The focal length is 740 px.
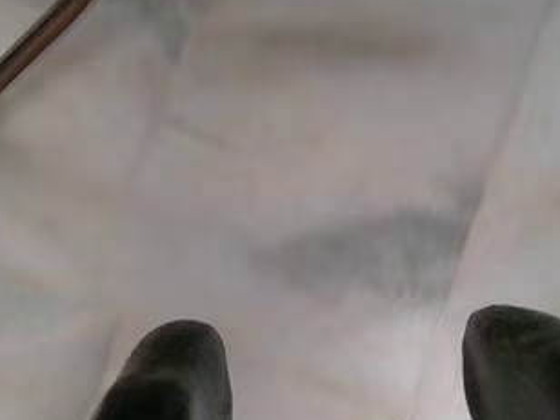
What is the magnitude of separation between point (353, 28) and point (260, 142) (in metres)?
0.158

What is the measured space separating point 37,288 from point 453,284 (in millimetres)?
389

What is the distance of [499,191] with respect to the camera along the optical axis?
0.680 metres

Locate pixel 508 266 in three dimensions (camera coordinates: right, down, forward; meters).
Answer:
(0.205, 0.052, 0.658)

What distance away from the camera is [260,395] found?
642 mm

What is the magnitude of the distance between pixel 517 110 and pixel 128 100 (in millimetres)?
382

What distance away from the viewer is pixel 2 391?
668 mm

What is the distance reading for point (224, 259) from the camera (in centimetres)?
68.3

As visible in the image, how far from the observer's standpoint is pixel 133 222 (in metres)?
0.704

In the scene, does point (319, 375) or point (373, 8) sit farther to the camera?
point (373, 8)

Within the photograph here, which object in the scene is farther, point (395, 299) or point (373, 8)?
point (373, 8)

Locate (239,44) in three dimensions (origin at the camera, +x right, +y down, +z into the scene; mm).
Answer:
(-42, -168, 767)

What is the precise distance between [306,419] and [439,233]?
0.676 ft

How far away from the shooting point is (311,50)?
2.489 feet

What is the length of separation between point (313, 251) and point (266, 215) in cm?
5.7

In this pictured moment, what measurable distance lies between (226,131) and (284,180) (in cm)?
7.9

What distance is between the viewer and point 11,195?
2.412 ft

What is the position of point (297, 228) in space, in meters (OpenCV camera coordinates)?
(0.016, 0.018, 0.686)

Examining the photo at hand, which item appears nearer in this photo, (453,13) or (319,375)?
(319,375)

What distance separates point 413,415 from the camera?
0.627 meters

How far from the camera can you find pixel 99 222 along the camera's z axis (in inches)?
27.90
